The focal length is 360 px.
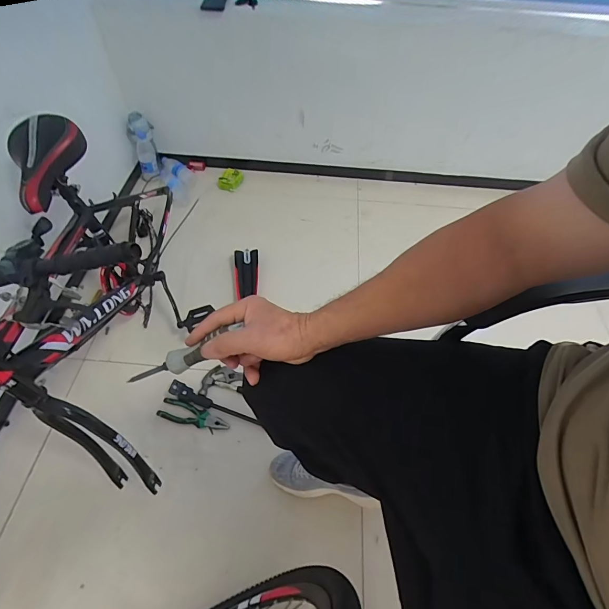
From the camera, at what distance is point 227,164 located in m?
1.408

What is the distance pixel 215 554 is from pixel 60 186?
88.5 centimetres

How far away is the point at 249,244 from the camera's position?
1.396 m

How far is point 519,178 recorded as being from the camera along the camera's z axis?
135.2cm

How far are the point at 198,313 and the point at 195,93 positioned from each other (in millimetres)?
898

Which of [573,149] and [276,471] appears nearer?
[276,471]

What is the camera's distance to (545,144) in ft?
3.972

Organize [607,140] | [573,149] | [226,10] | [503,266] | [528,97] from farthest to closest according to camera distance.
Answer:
[573,149] → [528,97] → [226,10] → [503,266] → [607,140]

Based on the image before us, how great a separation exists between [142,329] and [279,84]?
86.4 centimetres

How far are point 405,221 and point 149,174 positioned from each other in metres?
0.997

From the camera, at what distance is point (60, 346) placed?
0.656 meters

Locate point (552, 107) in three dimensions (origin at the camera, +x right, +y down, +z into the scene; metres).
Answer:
(0.743, -0.592, 1.069)

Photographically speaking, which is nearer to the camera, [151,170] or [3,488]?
[3,488]

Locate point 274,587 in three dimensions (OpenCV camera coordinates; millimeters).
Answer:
(-57, 533, 670)

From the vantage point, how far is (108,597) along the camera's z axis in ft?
2.356

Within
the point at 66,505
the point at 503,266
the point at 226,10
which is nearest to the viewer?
the point at 503,266

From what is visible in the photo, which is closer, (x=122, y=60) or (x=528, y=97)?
(x=528, y=97)

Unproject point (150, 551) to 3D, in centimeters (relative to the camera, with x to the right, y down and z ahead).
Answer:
(-33.2, 53.1, 76.6)

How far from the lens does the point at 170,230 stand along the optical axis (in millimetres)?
1393

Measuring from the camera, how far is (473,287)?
1.088 feet

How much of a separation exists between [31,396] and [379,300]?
1.933ft

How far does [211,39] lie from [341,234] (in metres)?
0.733

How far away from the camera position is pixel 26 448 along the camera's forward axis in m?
0.864
